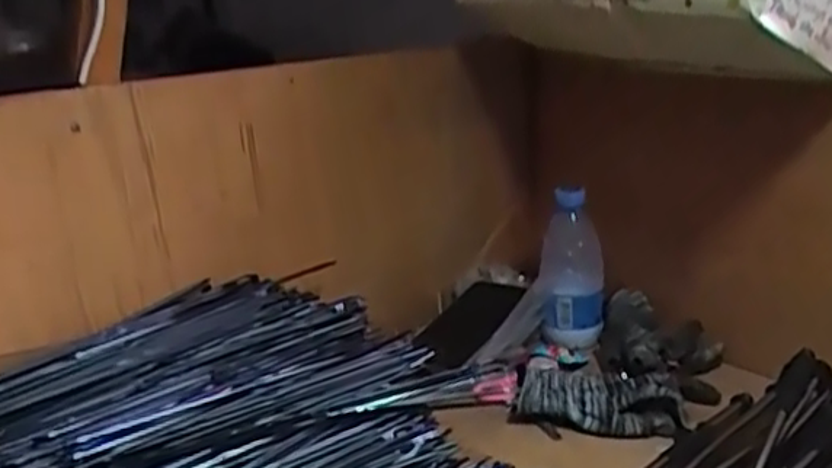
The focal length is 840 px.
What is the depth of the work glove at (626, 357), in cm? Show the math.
Edges: (514, 397), (721, 397)
Actual size ≈ 18.2 cm
Apparent size = 721 − 514 = 207 px
Distance = focal length × actual size / apparent size = 840 × 18.2 / 207 = 73.9 cm
